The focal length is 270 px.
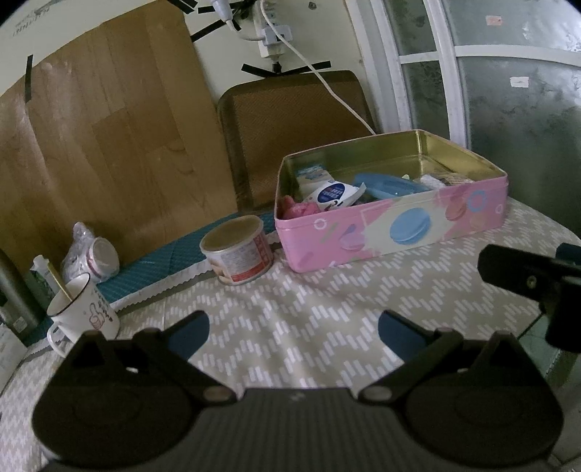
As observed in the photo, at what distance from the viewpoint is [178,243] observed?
0.508 metres

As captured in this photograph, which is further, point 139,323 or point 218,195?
point 218,195

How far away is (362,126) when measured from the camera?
605mm

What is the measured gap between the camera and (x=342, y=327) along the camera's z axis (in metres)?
0.229

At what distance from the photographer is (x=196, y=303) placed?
1.026 ft

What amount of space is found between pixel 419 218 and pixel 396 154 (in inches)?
12.34

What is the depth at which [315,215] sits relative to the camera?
275 mm

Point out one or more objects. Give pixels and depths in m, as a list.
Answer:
- white mug (82, 316): 0.245 m
- pink tin box (396, 232): 0.280 m
- wrapped cup (93, 258): 0.419 m
- white-and-blue packet (332, 194): 0.386 m
- round can (238, 249): 0.302 m
- teal mat (163, 261): 0.443 m

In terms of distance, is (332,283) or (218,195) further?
(218,195)

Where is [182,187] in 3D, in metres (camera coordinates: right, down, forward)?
(-0.251, -0.127, 0.543)

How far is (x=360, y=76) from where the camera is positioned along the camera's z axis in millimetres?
594

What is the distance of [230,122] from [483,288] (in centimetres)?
53.4

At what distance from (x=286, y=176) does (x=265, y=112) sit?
6.95 inches

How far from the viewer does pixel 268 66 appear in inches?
19.96

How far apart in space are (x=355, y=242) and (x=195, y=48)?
52.1cm

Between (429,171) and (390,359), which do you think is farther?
(429,171)

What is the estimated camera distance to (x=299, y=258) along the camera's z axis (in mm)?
300

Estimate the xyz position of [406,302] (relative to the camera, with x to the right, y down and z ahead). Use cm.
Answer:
(10.1, 5.3, 23.3)
